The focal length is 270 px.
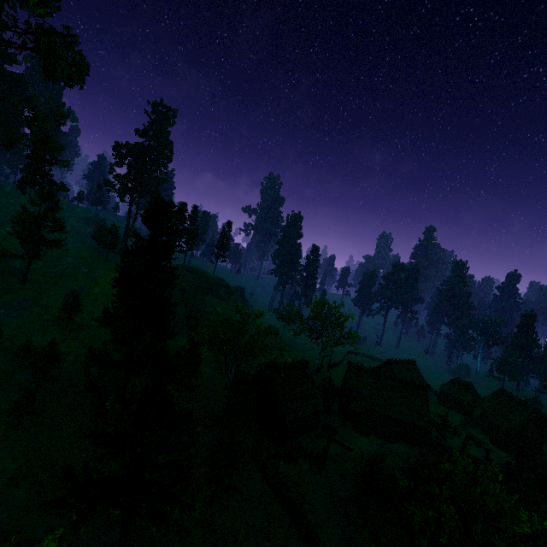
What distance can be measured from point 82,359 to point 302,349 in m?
51.1

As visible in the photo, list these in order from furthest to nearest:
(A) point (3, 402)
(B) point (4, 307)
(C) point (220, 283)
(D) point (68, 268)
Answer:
1. (C) point (220, 283)
2. (D) point (68, 268)
3. (B) point (4, 307)
4. (A) point (3, 402)

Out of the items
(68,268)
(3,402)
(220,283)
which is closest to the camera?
(3,402)

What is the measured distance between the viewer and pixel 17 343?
36.6 metres

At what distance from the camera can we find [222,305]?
238 ft

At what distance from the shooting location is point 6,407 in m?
27.3

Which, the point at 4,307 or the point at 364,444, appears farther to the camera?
the point at 4,307

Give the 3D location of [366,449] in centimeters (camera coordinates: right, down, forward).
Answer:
(1206, 2284, 3556)

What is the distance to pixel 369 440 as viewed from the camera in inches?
1492

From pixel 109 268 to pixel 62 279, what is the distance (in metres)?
8.38

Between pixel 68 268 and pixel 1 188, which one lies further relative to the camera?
pixel 1 188

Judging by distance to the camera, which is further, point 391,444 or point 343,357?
point 343,357

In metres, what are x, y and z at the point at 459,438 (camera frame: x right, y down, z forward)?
(31.39, 27.93, 46.19)

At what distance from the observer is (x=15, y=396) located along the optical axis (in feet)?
95.2

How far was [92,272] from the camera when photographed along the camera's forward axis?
57.0m

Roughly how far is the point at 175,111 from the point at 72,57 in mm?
35505

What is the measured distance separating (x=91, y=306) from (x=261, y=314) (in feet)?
118

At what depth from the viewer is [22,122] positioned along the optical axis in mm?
77500

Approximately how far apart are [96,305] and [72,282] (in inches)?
290

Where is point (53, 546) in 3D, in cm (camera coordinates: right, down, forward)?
(-529, 656, 657)

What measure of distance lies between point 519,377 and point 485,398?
33093 mm

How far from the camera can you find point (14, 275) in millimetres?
46719

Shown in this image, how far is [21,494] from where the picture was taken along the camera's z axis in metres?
20.2
